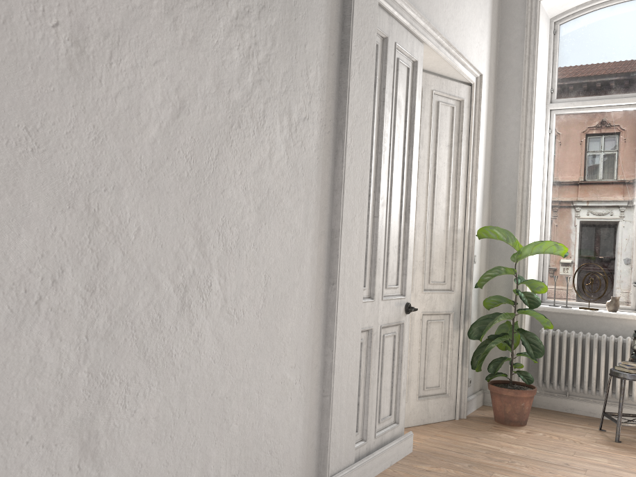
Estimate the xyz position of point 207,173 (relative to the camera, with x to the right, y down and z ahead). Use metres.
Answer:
(-0.42, -0.25, 2.37)

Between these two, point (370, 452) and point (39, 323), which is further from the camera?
point (370, 452)

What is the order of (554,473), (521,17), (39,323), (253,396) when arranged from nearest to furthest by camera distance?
(39,323) < (253,396) < (554,473) < (521,17)

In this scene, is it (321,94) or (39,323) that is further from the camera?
(321,94)

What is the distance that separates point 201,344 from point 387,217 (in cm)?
179

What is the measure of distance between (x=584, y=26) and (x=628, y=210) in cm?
183

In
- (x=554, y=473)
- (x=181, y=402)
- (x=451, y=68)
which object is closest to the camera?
(x=181, y=402)

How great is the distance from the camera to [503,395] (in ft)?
16.5

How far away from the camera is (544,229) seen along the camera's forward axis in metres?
5.98

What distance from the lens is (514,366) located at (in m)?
5.34

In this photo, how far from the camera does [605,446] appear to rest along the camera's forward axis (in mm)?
4621

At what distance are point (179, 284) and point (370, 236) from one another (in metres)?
1.67

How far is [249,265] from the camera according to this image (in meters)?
2.62

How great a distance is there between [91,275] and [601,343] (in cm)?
472

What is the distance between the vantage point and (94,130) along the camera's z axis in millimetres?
1912

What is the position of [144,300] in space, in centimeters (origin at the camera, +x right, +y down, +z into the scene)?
(-60, 21, 211)

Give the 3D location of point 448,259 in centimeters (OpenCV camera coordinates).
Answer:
(107, 17, 509)

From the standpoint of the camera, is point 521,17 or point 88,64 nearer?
point 88,64

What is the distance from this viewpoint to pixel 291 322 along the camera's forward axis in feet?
9.56

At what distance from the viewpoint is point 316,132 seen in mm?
3053

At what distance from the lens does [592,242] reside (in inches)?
228

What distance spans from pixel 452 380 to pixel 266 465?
2.70m

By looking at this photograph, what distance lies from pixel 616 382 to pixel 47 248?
4.97 metres
